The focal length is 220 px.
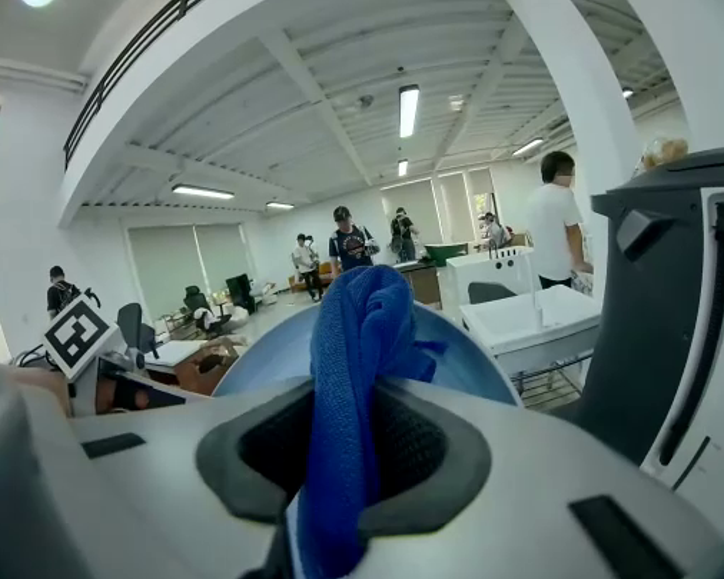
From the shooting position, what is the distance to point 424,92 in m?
1.957

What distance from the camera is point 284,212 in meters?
4.982

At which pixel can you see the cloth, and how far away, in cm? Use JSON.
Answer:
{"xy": [354, 376], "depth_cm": 8.8}

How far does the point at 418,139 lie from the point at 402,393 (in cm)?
449.8

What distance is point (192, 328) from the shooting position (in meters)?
3.452

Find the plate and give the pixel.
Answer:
(475, 352)

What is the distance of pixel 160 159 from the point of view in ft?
5.475

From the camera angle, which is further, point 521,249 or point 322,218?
point 322,218

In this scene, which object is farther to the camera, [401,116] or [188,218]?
[188,218]

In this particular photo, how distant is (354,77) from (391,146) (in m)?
2.189

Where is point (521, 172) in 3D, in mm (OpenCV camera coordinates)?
(4169, -2899, 4401)

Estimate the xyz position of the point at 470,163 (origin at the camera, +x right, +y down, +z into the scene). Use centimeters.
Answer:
(274.1, -306.3, 455.8)

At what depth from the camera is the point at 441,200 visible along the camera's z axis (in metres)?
4.886

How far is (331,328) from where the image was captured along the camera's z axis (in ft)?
0.326

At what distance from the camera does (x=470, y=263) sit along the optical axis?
301.1 centimetres

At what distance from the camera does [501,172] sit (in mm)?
4478

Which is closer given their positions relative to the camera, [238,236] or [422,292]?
[422,292]

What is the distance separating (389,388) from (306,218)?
5426mm

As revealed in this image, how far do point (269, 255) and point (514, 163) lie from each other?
678.8 centimetres
